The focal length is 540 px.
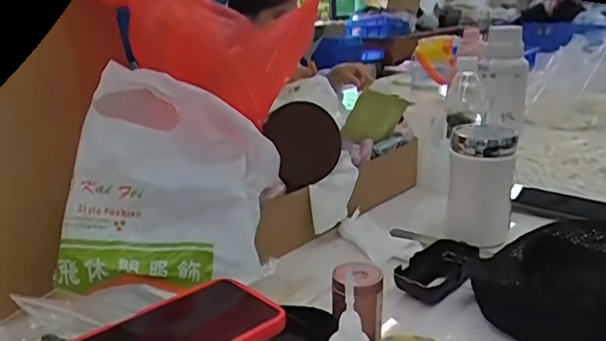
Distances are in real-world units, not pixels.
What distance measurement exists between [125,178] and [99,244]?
0.214ft

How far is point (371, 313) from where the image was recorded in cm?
46.6

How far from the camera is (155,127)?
52.9 centimetres

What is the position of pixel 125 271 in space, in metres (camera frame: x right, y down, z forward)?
(-0.163, 0.092, 0.491)

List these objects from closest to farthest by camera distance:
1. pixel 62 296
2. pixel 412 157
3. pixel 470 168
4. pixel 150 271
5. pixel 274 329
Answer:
1. pixel 274 329
2. pixel 62 296
3. pixel 150 271
4. pixel 470 168
5. pixel 412 157

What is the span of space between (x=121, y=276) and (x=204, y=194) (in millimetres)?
108

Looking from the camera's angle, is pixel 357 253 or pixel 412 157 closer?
pixel 357 253

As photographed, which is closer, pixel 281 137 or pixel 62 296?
pixel 62 296

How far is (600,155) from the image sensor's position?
0.948 metres

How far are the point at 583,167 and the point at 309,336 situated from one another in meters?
0.666

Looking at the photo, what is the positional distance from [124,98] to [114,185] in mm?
83

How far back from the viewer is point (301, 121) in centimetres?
64.1

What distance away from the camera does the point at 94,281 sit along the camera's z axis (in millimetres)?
486

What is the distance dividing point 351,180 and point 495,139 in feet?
0.581

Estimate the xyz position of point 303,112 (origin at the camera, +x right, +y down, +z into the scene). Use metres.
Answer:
(0.001, -0.069, 0.638)

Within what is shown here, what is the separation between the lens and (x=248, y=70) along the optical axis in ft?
1.817

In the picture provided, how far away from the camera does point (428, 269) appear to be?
1.960 ft

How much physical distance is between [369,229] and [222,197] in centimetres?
22.7

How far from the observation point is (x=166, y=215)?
51.6 centimetres

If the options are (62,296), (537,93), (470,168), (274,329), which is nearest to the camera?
(274,329)

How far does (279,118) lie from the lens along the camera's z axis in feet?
2.135

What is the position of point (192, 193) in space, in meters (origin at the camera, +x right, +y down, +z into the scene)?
(-0.109, 0.023, 0.527)

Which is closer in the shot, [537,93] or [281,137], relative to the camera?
[281,137]
